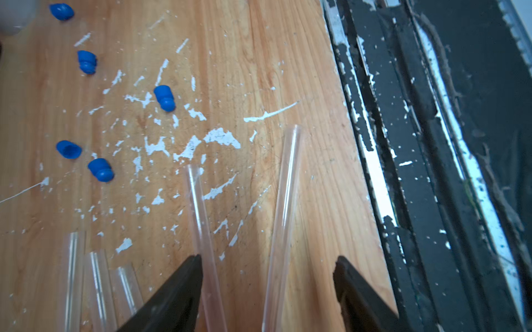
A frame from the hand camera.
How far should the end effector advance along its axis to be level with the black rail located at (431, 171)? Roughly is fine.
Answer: Around 5 centimetres
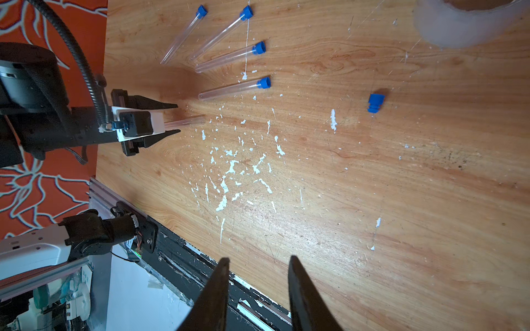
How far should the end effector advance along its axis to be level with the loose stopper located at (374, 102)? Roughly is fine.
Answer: Around 18 centimetres
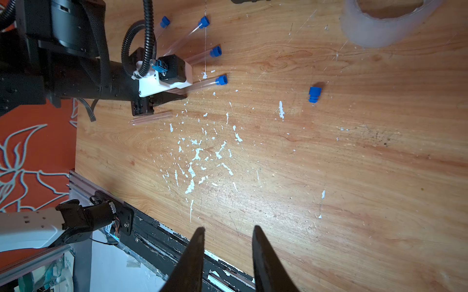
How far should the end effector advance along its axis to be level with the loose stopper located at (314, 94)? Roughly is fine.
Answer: Around 19 centimetres
